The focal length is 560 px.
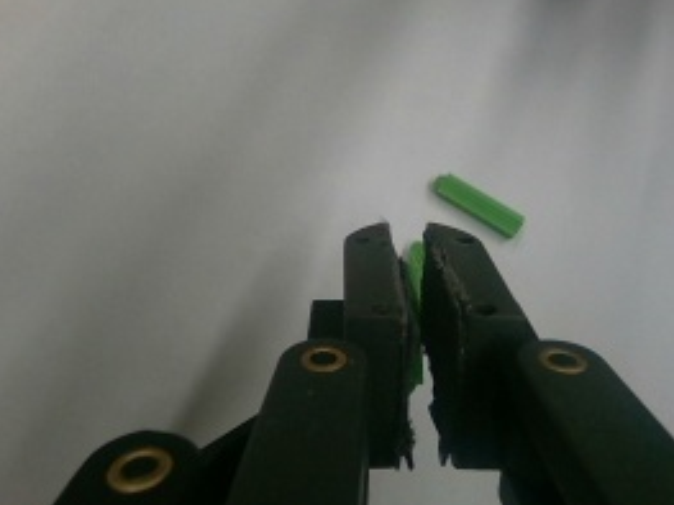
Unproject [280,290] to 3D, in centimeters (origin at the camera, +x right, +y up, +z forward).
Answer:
(-1.4, -0.9, 13.7)

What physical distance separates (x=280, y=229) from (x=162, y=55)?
2.53 inches

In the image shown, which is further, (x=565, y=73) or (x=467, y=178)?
(x=565, y=73)

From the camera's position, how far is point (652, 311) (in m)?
0.15

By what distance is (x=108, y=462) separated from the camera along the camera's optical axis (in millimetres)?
58

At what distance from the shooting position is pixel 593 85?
177mm

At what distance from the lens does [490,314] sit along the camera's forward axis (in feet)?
0.26

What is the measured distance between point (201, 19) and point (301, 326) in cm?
9.9

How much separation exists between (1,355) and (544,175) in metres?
0.15

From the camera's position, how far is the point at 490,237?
0.491ft

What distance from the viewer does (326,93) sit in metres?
0.16

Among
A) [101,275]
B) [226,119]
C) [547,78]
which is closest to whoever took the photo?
[101,275]

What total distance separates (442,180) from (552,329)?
4.8 centimetres

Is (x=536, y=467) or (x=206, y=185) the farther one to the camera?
(x=206, y=185)

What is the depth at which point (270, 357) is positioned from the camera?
0.13 meters

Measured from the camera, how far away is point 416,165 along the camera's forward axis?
0.512 feet

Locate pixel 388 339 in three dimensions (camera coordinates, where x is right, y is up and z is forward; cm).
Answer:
(0.7, -1.2, 7.9)
